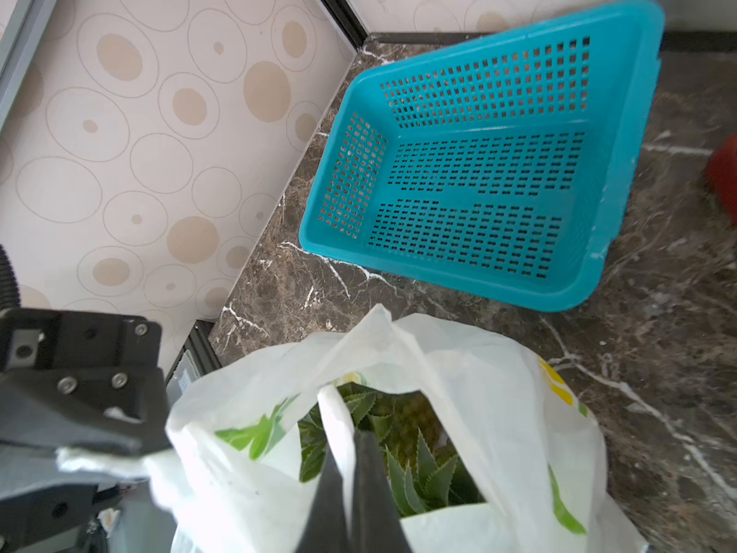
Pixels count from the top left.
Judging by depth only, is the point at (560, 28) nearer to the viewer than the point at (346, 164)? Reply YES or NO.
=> YES
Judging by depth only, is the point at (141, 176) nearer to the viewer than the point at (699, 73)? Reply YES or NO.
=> NO
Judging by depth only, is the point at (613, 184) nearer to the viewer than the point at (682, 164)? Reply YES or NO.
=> YES
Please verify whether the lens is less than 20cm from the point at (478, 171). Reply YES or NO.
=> NO
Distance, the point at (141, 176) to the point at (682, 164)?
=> 76.4cm
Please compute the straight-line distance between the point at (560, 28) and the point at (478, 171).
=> 15.6cm
